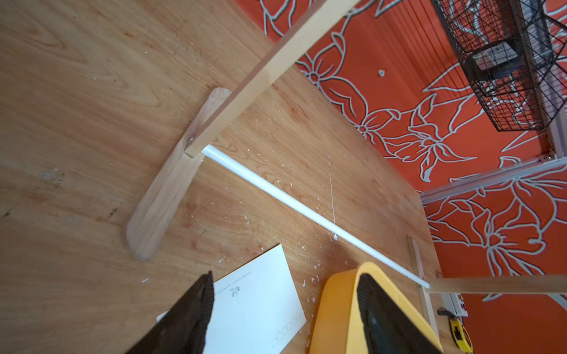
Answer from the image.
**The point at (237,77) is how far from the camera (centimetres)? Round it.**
33 centimetres

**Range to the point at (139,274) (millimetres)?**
160 millimetres

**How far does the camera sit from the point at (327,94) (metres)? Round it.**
0.58 metres

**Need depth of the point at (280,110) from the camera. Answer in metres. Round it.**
0.38 metres

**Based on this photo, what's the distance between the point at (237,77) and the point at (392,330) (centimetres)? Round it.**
35 centimetres

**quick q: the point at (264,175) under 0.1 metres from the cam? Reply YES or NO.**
NO

